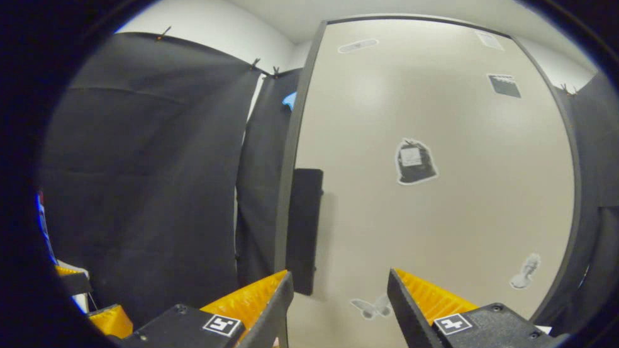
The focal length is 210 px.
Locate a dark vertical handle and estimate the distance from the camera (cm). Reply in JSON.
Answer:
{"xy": [304, 228], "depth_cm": 18.2}

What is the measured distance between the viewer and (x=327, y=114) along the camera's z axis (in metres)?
0.230

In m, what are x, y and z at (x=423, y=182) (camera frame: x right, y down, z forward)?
(0.107, 0.007, 0.170)

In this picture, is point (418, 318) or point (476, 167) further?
point (476, 167)

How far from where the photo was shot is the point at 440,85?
174mm

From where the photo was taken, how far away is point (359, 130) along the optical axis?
209mm

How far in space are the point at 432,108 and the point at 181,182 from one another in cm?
96.7

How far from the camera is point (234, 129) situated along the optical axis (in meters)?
0.879

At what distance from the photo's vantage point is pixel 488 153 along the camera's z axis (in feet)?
0.462

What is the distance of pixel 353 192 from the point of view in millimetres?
199

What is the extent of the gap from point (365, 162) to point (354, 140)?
1.18 inches

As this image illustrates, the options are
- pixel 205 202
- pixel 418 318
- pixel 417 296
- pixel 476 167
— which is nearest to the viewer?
pixel 418 318

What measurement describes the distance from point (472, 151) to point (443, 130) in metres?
0.038

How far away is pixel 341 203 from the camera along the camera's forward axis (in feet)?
0.665

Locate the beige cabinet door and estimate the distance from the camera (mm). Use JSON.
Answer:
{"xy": [436, 202], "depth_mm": 160}

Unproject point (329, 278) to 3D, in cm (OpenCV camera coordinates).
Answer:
(1.9, 12.9, 19.3)

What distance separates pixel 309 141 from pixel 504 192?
223 mm

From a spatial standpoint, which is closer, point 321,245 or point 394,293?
point 394,293

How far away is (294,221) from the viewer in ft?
0.615
